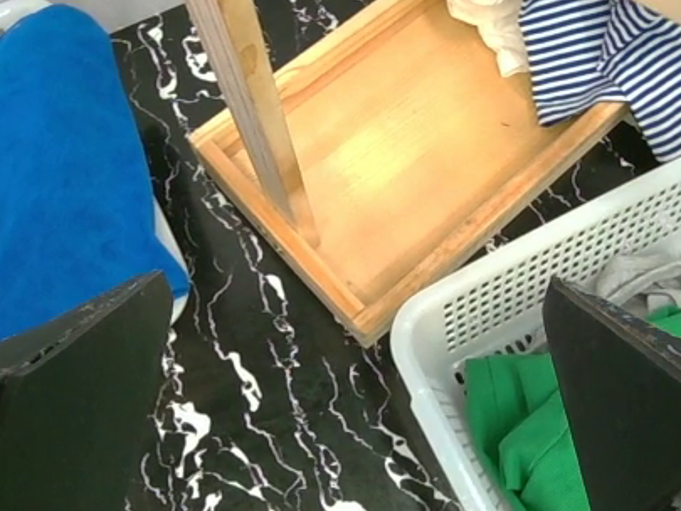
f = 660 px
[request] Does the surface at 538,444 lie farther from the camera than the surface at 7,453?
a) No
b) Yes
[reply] b
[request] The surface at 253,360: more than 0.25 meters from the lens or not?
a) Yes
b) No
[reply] a
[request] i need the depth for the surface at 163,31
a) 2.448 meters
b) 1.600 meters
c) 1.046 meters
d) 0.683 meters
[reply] d
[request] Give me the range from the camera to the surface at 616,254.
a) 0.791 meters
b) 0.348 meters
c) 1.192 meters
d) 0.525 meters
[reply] d
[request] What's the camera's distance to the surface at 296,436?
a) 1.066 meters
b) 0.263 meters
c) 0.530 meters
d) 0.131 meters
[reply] c
